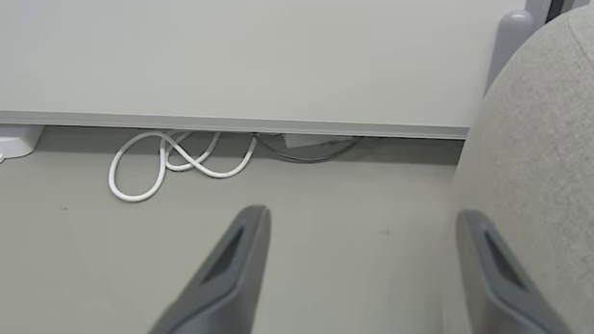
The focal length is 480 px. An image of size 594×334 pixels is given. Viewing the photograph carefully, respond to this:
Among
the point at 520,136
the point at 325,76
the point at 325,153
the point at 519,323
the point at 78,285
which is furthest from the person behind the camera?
the point at 325,153

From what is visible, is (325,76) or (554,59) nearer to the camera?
(554,59)

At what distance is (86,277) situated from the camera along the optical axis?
0.568 m

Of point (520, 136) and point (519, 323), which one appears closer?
point (519, 323)

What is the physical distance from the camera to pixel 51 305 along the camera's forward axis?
53.7cm

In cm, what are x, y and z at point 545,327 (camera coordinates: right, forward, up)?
(3.8, 6.8, -2.5)

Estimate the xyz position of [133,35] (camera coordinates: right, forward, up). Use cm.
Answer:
(-19.8, 62.2, 16.0)

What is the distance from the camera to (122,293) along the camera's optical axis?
21.43 inches

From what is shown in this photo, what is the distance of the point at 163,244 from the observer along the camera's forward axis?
1.978 feet

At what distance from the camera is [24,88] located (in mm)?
690

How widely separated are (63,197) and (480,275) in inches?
27.44

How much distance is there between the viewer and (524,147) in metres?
0.230

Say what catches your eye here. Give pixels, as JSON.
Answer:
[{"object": "coiled white cable", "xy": [177, 159]}]

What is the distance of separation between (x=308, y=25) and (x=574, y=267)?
0.480m

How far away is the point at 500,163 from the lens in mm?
252

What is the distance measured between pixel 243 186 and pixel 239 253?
59.5cm

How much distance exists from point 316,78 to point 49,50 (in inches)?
13.26

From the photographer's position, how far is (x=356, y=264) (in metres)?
0.561
